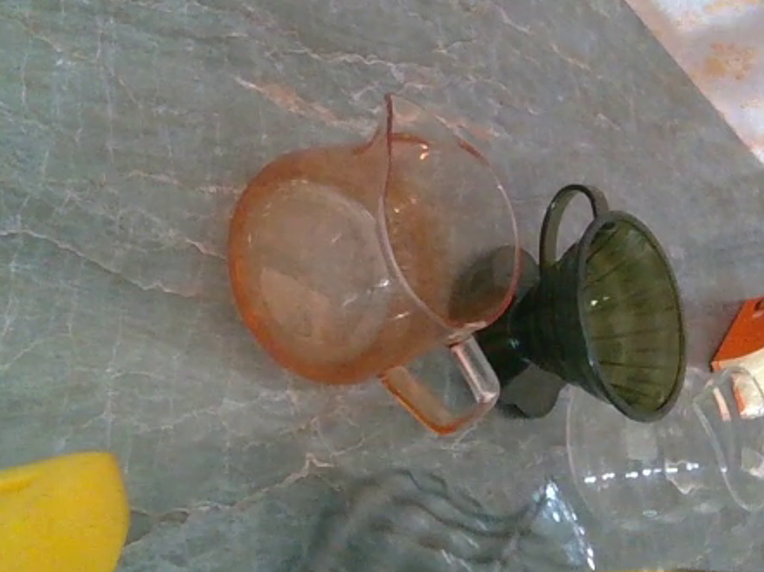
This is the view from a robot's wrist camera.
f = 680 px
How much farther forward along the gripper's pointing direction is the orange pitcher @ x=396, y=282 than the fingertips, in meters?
It's 0.13 meters.
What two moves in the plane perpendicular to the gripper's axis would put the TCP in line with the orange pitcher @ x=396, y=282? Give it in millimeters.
It's 20 millimeters to the left and 42 millimeters down.
